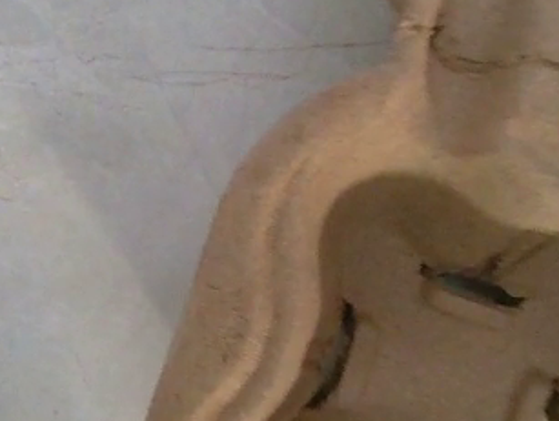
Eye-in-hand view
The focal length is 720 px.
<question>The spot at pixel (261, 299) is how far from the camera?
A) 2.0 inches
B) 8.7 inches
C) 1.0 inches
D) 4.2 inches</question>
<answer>D) 4.2 inches</answer>
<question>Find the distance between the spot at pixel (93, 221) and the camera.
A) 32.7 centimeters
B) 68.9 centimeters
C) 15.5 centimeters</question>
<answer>C) 15.5 centimeters</answer>
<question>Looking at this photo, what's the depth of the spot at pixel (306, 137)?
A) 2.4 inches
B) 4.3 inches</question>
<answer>B) 4.3 inches</answer>
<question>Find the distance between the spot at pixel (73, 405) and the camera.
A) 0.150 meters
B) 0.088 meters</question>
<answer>A) 0.150 meters</answer>
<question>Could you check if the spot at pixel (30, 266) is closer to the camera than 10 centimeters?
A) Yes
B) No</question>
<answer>B) No</answer>
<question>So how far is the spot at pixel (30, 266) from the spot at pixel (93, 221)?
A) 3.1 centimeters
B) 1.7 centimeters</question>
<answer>B) 1.7 centimeters</answer>
